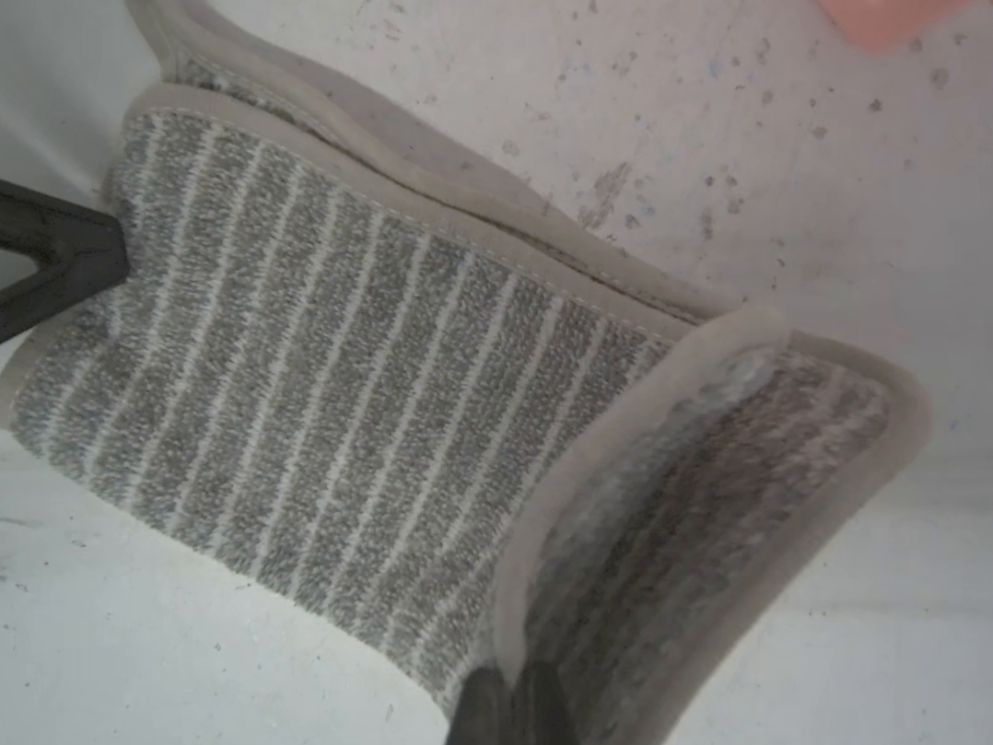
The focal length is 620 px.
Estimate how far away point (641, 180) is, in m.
0.173
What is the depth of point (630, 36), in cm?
17.0
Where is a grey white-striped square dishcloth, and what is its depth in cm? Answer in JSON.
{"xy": [495, 444], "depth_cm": 17.0}
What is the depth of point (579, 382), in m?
0.167
